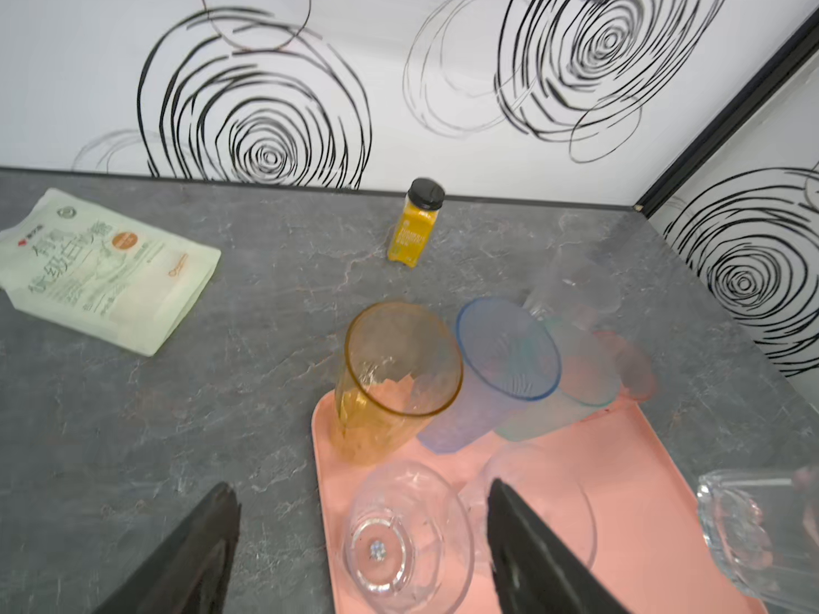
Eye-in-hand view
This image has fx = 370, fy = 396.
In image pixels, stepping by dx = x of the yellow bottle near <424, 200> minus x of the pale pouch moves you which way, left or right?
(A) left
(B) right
B
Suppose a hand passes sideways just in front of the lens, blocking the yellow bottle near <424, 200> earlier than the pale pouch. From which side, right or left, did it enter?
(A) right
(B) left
A
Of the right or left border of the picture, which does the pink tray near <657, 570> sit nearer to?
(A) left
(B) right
B
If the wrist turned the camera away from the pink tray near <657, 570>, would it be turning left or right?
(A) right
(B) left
B
